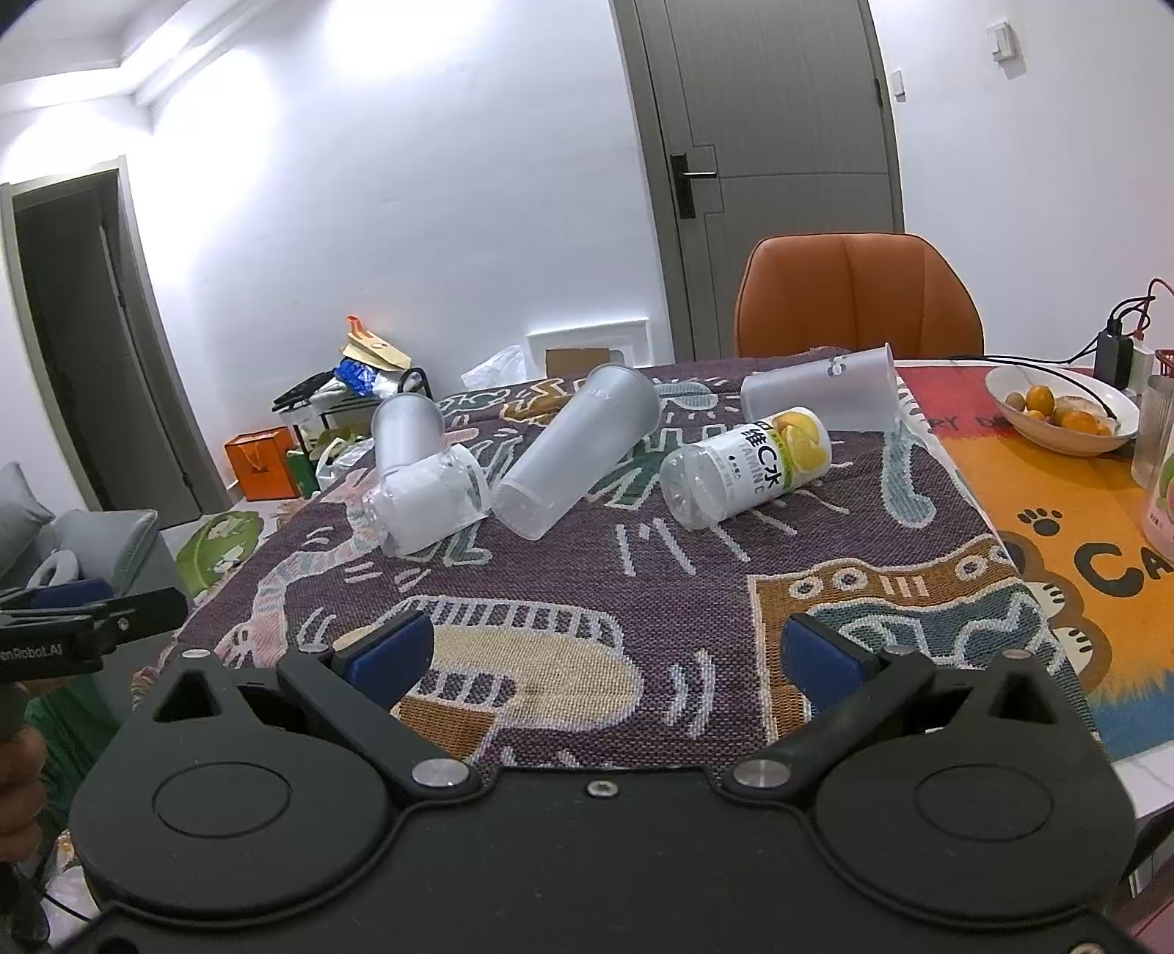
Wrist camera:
Input: The patterned cloth at (x=621, y=637) doesn't move. Which direction in the frame, up or down, does the cup at (x=613, y=409) have to travel to reach it?
Output: down
Input: Imagine sliding the labelled drink bottle at (x=715, y=478) to where the fruit bowl at (x=1009, y=379) is: how far left/right, up/down and forward/back does it go, by the camera's axes? Report lengths in cm.
Output: 39.2cm to the right; 11.9cm up; 11.4cm forward
Input: To reach the cup at (x=613, y=409), does the fruit bowl at (x=1009, y=379) need to go left or right, judging by the image?
Output: left
Input: Is the cup at (x=613, y=409) a place that the patterned cloth at (x=621, y=637) reaches by moving closer to the camera or farther from the camera?
Output: farther
Input: The fruit bowl at (x=1009, y=379) stays put; if you carried the patterned cloth at (x=621, y=637) there, would you move it right or left across the image?
Output: right
